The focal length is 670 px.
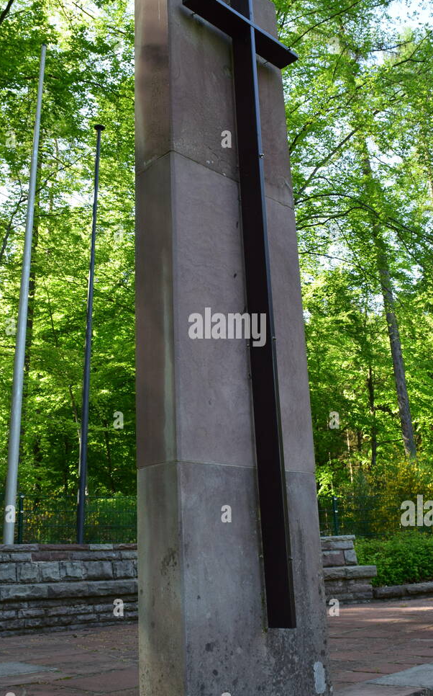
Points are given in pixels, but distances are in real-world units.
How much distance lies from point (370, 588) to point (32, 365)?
10482 millimetres

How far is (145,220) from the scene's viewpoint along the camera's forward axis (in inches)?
145

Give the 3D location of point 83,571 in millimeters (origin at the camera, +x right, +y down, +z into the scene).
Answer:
(-1766, 2960, 8857)

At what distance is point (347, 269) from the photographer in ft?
52.9

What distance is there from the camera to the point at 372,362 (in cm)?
2193

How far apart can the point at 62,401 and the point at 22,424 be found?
2.31 metres

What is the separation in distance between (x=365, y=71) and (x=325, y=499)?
932 centimetres

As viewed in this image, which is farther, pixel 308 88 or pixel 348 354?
pixel 348 354

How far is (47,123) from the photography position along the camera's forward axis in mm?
16727

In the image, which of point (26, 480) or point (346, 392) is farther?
point (346, 392)

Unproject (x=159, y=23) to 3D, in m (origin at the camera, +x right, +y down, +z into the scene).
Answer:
(-0.33, -1.86, 3.88)

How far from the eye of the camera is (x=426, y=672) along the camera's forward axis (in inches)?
181

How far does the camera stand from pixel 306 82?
1455 cm

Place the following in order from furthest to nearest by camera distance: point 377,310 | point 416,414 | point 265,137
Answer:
point 416,414 → point 377,310 → point 265,137

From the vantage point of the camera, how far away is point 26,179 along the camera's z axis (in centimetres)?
1862

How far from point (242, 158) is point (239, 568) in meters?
2.31

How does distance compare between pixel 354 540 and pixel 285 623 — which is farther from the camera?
pixel 354 540

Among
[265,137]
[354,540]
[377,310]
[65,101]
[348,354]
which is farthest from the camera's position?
[348,354]

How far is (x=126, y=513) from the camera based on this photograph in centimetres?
1126

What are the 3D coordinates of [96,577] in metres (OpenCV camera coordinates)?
(-1.61, 3.09, 9.00)

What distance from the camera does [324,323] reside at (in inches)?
777

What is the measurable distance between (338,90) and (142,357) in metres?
12.3

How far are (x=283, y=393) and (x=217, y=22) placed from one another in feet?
7.37
